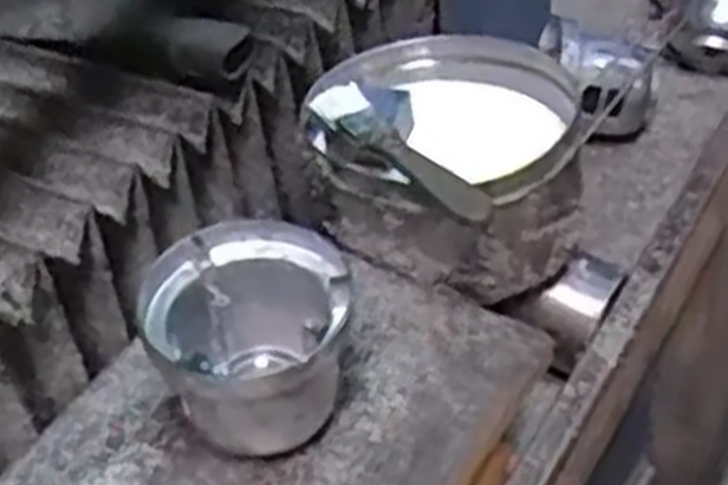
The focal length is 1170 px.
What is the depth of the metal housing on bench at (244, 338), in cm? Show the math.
Edge pixels: (247, 218), (247, 457)
Real size ≈ 10.9 cm
Size in the image = 457 - 218 = 239 px
Depth = focal length × real size / size in the image = 1170 × 10.9 / 239 = 53.4 cm
